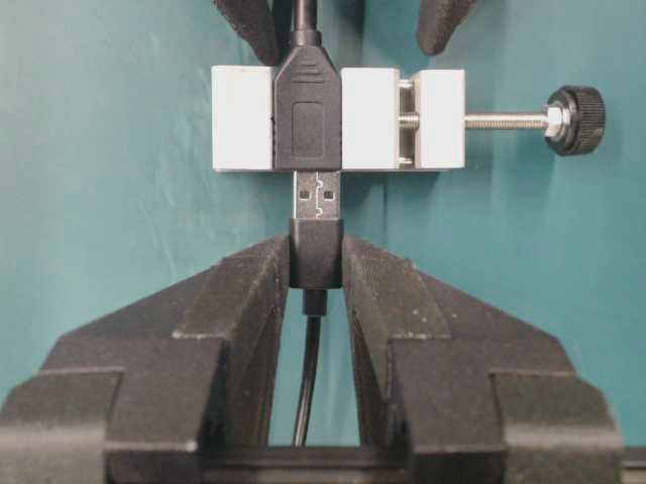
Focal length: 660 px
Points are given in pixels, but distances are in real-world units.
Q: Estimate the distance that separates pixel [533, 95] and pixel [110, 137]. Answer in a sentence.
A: I'd say 11.6 cm.
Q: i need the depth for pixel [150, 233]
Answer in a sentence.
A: I'd say 17.2 cm.
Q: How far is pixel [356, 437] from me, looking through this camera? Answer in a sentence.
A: That's 18.5 cm.
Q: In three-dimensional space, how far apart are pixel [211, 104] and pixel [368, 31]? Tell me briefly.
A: roughly 4.7 cm
